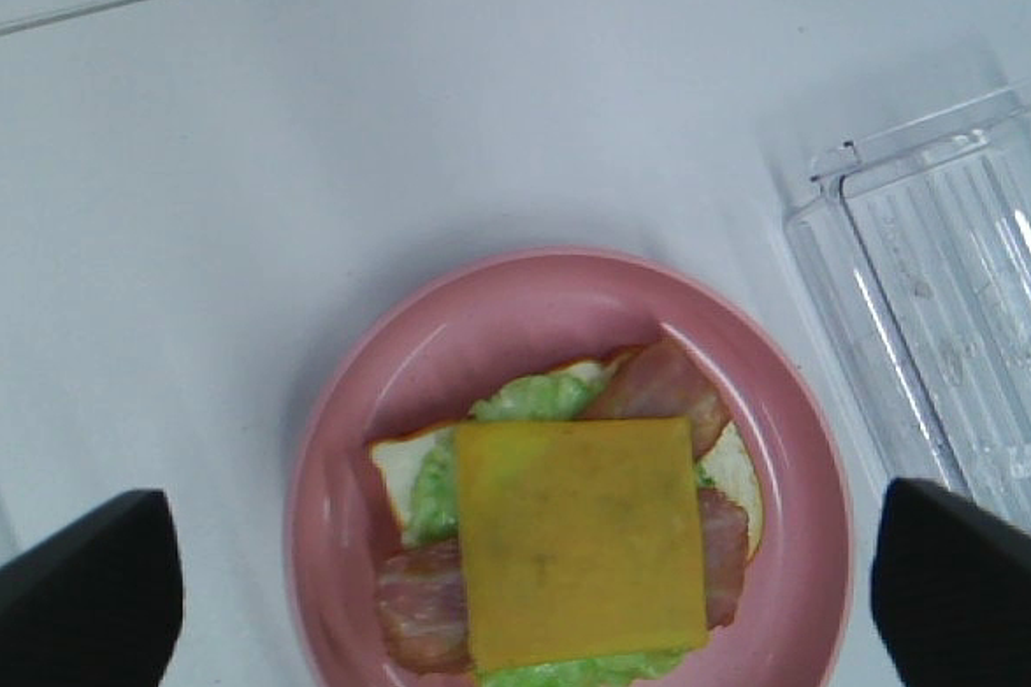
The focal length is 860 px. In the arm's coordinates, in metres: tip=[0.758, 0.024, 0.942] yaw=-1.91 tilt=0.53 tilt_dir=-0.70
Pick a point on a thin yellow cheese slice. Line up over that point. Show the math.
Thin yellow cheese slice: at (578, 510)
Spot straight below the gripper: (406, 475)
Offset right in the image: about 0.057 m
Offset up in the image: about -0.012 m
Image right, in the arm's axes = (cos(yaw), sin(yaw)) = (cos(-1.91), sin(-1.91)) = (-0.333, -0.943)
Image up, in the arm's axes = (-sin(yaw), cos(yaw)) = (0.943, -0.333)
Move = offset right * image right + offset up * image up = 0.057 * (-0.333, -0.943) + (-0.012) * (0.943, -0.333) = (-0.030, -0.050) m
New position = tip + move = (0.758, 0.024) + (-0.030, -0.050) = (0.728, -0.026) m
Length of the move = sqrt((-0.030)^2 + (-0.050)^2) = 0.058 m
Lined up to begin with (within 0.02 m)? 0.058 >= 0.02, so no
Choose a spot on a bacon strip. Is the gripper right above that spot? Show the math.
Bacon strip: at (657, 383)
Spot straight below the gripper: (406, 475)
Offset right in the image: about 0.090 m
Offset up in the image: about 0.033 m
Image right, in the arm's axes = (cos(yaw), sin(yaw)) = (cos(-1.91), sin(-1.91)) = (-0.333, -0.943)
Image up, in the arm's axes = (-sin(yaw), cos(yaw)) = (0.943, -0.333)
Move = offset right * image right + offset up * image up = 0.090 * (-0.333, -0.943) + 0.033 * (0.943, -0.333) = (0.001, -0.096) m
New position = tip + move = (0.758, 0.024) + (0.001, -0.096) = (0.759, -0.072) m
Length of the move = sqrt(0.001^2 + (-0.096)^2) = 0.096 m
Lined up (within 0.02 m)? 0.096 >= 0.02, so no
